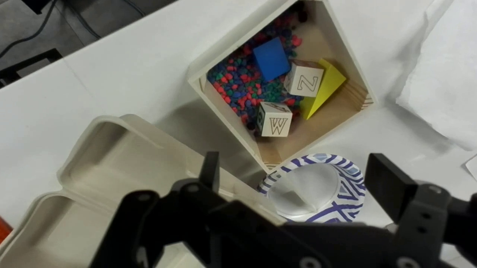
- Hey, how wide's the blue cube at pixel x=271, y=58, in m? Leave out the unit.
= 0.030
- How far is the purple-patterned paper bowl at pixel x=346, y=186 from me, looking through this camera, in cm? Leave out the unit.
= 37.0
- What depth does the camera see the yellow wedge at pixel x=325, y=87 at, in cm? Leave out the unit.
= 28.5
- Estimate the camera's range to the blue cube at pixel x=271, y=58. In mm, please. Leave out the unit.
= 273
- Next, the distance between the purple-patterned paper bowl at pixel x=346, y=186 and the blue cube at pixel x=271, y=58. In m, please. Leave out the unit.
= 0.209
